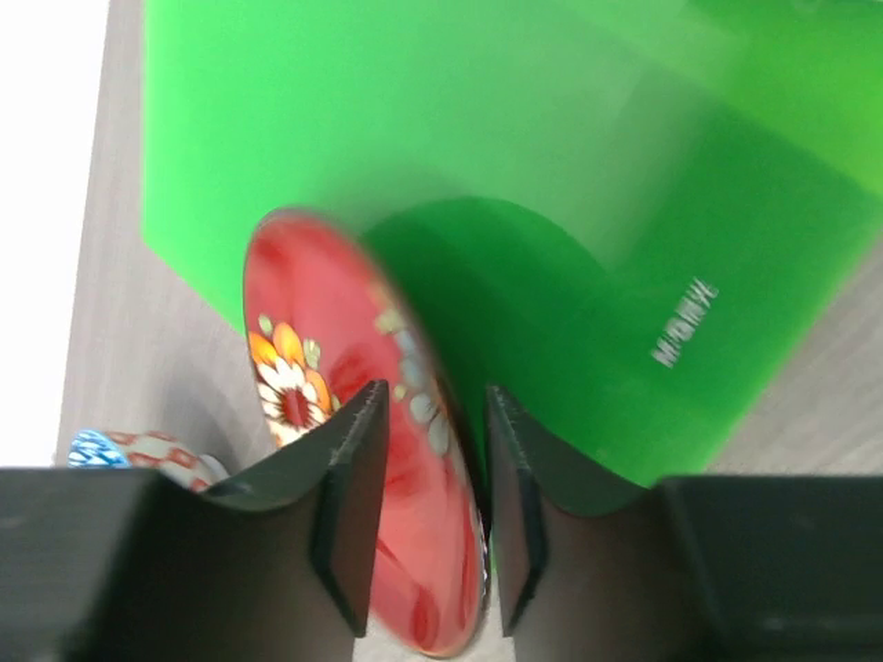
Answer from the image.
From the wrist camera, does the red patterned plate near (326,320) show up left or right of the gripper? My answer: left.
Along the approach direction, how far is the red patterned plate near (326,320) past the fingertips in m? It's 0.035 m.
